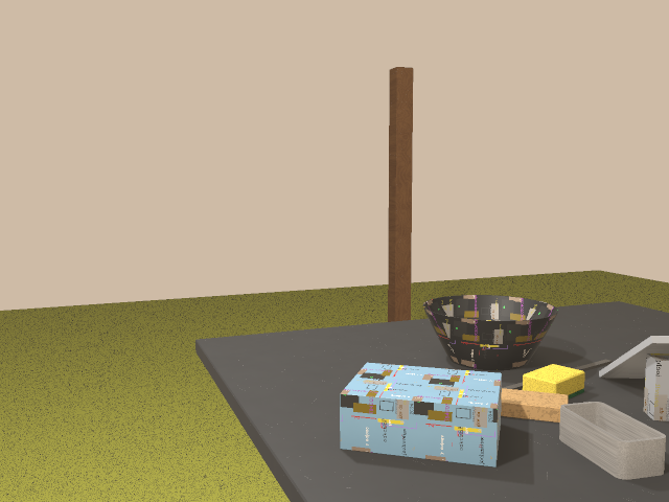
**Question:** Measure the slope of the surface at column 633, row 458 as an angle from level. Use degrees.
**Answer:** 90°.

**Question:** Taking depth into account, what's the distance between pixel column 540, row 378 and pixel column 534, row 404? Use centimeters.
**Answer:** 8cm.

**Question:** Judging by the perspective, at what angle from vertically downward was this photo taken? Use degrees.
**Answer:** 83°.

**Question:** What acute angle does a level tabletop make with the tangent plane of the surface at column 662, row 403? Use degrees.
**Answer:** 90°.

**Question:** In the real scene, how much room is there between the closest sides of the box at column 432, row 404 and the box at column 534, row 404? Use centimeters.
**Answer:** 3cm.

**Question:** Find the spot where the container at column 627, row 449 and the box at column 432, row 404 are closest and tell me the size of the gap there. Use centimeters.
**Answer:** 8cm.

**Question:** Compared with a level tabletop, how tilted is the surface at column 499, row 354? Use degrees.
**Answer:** 62°.

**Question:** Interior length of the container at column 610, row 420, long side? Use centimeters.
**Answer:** 12cm.

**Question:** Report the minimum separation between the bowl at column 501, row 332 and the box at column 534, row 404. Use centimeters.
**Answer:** 13cm.

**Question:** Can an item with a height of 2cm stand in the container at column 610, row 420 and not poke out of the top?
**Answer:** Yes.

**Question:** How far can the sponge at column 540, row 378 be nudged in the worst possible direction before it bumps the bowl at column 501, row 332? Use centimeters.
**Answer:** 7cm.

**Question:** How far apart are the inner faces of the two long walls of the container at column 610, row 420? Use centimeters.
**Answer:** 5cm.

